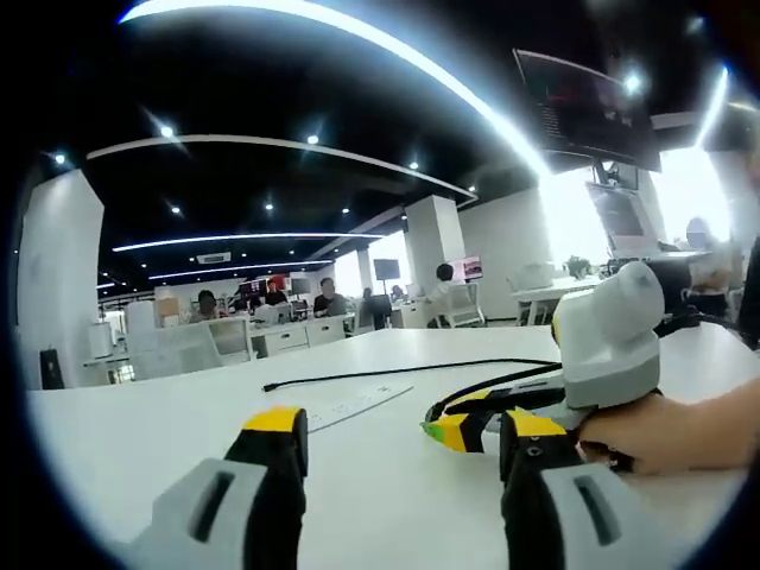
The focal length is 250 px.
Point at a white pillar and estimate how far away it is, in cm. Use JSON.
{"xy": [436, 242], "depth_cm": 436.3}
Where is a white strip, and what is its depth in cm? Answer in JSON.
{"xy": [241, 267], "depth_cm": 533.8}
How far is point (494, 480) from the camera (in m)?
0.145
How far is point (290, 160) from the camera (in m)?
2.758
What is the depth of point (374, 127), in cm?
251.9
